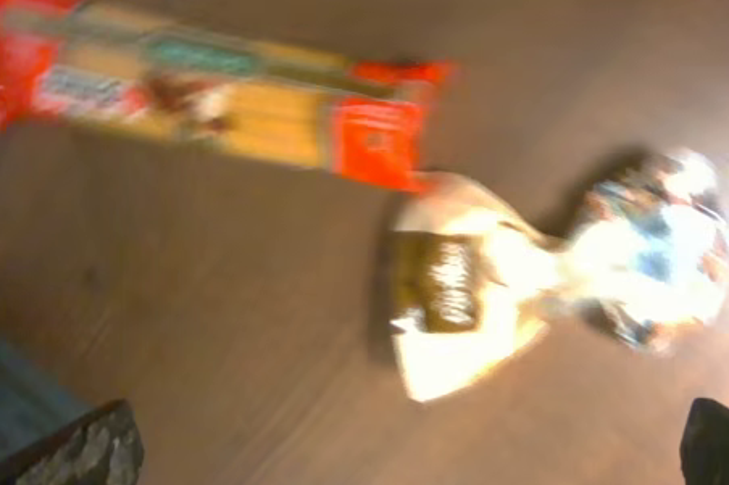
Prompt: Is the packet at 91,62 to your left, gripper-wise? Reply YES or NO.
Response: YES.

Prompt: What's the forward offset of the packet at 91,62 from the fingertips along the tool axis? In cm, please. Round it.
Response: About 27 centimeters.

Prompt: Based on the hand-eye camera, up or down to aim at the packet at 91,62?
Response: Up.

